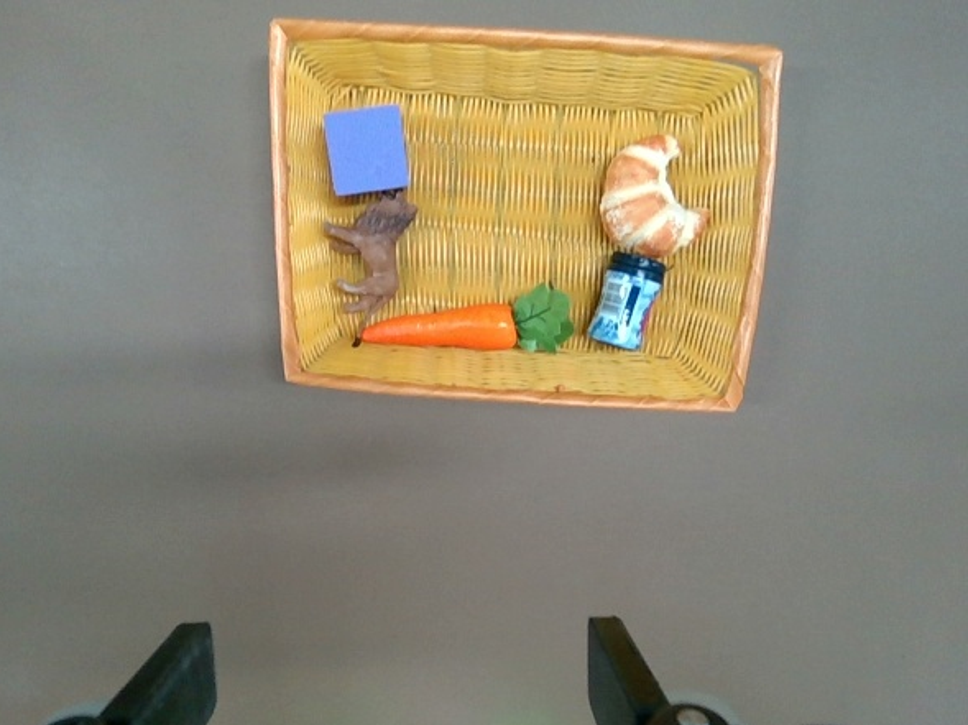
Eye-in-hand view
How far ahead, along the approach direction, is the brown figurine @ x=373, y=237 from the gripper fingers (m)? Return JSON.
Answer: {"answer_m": 0.400}
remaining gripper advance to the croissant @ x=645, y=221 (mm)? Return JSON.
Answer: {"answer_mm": 377}
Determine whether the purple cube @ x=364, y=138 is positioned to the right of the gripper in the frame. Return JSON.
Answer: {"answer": false}
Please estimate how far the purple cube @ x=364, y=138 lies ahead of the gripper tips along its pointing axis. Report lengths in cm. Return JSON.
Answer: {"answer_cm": 35.7}
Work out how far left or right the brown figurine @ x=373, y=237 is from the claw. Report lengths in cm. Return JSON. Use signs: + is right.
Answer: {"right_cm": -4.7}
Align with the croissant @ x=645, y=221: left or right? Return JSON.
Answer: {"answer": "right"}
